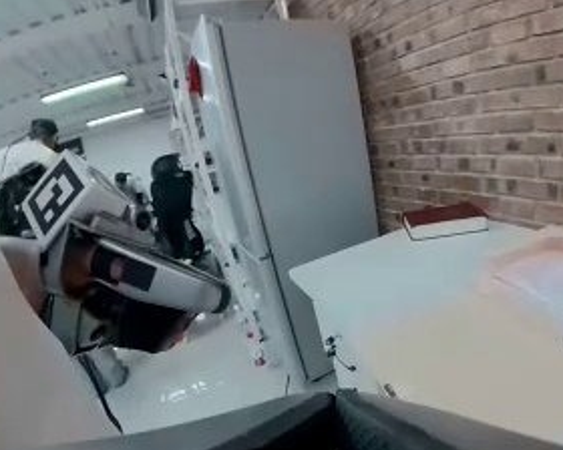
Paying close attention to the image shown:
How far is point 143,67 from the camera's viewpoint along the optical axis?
447.7cm

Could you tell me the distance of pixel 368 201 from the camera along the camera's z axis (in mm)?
1317

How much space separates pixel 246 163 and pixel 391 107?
615mm

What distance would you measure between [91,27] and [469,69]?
384.6 cm

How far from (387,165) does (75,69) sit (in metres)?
4.961

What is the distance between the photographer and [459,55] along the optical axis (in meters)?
0.769

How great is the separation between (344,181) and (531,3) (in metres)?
0.900

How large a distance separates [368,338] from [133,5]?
13.285ft

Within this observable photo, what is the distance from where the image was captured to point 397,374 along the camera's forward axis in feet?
1.235

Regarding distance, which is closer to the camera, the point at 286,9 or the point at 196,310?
the point at 196,310

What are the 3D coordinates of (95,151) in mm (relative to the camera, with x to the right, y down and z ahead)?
(-2948, -1159, 4526)

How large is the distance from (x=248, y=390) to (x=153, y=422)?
0.546m

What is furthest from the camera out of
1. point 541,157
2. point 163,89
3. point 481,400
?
point 163,89

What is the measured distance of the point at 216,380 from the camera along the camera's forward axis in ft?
5.349

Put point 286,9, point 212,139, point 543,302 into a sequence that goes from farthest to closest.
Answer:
point 286,9, point 212,139, point 543,302

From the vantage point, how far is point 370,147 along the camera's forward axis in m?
1.337

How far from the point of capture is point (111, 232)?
0.796ft

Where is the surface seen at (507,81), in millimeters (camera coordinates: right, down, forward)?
(599, -406, 652)

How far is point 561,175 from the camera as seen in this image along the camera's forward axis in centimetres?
57.6

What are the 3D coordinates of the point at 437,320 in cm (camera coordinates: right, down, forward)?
(26.2, 16.3, 46.0)

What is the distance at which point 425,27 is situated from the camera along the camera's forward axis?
0.854 meters

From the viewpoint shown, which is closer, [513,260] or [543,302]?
[543,302]

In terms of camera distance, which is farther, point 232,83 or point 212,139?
point 212,139
